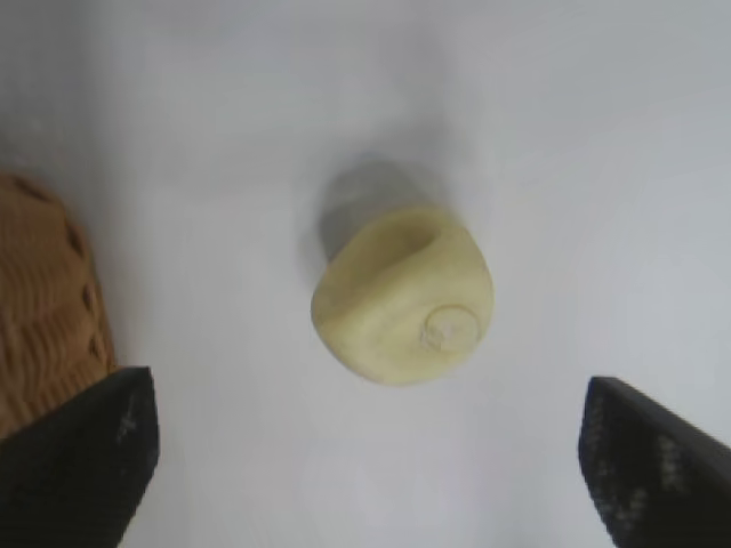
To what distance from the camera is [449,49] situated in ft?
0.663

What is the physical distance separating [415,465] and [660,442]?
174 millimetres

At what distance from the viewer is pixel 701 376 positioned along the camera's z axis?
22.8cm

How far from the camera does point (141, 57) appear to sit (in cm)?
21.6

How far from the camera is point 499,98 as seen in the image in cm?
20.5

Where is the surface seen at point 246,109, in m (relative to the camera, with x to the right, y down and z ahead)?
(-0.046, -0.060, 0.216)

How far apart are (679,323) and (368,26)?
160mm

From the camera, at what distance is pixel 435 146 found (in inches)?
8.36

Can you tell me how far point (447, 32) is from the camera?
0.661 ft

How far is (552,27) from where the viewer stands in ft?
0.652

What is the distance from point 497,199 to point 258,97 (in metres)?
0.096

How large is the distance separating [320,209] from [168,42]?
82mm

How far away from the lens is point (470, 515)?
26.1cm

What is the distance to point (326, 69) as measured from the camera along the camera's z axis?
0.685 ft

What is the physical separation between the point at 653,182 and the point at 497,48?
0.074 metres

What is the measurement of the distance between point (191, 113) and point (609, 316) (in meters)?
0.177

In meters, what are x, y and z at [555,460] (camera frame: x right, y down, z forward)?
(0.078, 0.080, 0.247)

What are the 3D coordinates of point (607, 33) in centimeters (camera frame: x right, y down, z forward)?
(8.1, -8.1, 19.9)
